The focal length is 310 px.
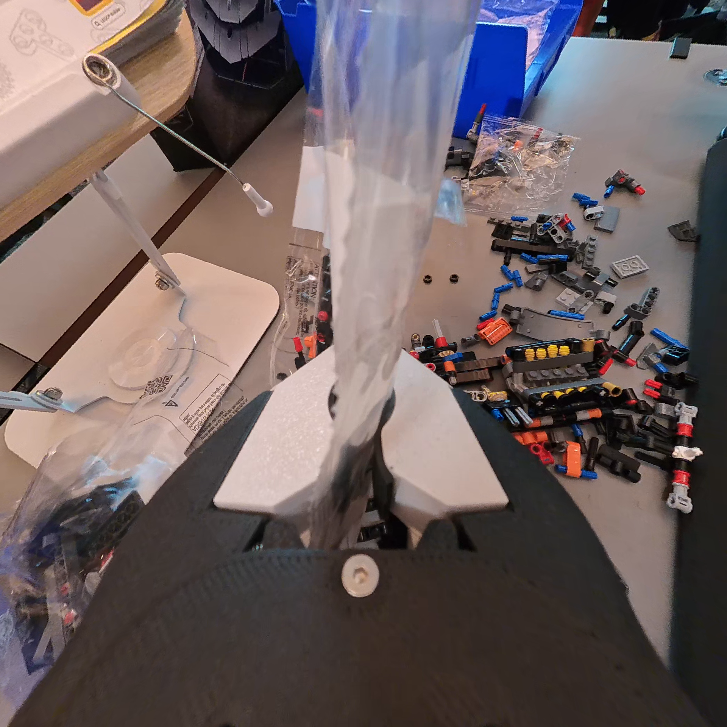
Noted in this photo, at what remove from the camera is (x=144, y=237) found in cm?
22.8

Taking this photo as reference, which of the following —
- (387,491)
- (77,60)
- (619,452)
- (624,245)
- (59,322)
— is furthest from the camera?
(59,322)

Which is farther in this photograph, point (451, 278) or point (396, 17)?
point (451, 278)

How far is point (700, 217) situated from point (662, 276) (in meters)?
0.081

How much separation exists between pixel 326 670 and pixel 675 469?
0.254 metres

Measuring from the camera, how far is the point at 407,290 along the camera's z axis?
0.213 ft

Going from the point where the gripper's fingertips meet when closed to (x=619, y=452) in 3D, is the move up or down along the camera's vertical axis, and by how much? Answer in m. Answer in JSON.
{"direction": "down", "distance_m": 0.076}

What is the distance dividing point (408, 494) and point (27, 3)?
237 millimetres

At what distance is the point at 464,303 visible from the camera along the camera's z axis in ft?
0.895

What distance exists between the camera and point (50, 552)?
7.96 inches

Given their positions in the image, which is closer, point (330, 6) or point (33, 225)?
point (330, 6)

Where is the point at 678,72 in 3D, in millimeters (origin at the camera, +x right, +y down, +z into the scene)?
(386, -356, 374)

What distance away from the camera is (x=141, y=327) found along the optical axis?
29.1 centimetres

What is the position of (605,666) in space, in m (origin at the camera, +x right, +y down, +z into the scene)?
(0.032, 0.040, 0.040)

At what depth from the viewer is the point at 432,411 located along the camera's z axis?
0.284 ft

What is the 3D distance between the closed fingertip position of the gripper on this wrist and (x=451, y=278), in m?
0.165

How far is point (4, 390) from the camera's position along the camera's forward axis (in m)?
0.283

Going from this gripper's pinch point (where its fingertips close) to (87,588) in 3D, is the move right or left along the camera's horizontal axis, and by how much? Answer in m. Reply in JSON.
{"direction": "left", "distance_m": 0.170}

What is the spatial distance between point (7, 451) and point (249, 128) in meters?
0.439

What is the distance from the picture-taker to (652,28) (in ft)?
4.255

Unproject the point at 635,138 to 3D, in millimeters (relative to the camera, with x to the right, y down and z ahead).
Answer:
(300, -247, 335)

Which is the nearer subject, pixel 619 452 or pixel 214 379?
pixel 619 452

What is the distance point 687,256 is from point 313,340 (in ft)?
1.094

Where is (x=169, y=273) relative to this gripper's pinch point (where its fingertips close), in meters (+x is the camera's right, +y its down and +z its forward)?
(-0.176, -0.066, 0.125)

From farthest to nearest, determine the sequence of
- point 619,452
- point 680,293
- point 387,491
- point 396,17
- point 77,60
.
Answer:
point 680,293 > point 619,452 > point 77,60 > point 387,491 > point 396,17

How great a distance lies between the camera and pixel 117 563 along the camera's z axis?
54 mm

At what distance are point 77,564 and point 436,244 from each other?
37.2 centimetres
